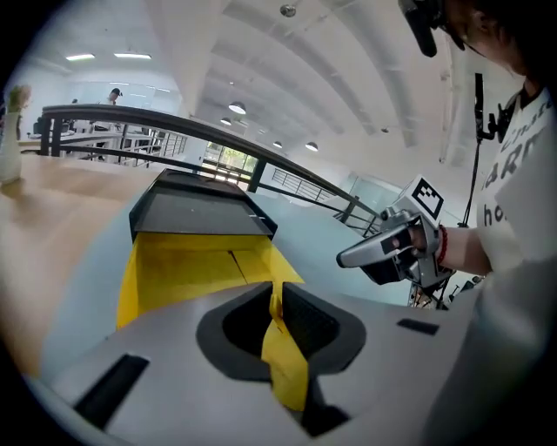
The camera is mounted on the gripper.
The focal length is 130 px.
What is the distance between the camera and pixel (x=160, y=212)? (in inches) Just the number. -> 5.5
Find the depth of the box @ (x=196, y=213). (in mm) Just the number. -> 177
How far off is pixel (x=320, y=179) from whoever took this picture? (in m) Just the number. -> 1.126
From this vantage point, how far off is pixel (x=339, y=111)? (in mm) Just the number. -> 3282
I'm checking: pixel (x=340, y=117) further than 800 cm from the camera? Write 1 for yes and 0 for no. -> 0
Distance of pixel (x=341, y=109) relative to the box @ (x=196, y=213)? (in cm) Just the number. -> 500.8
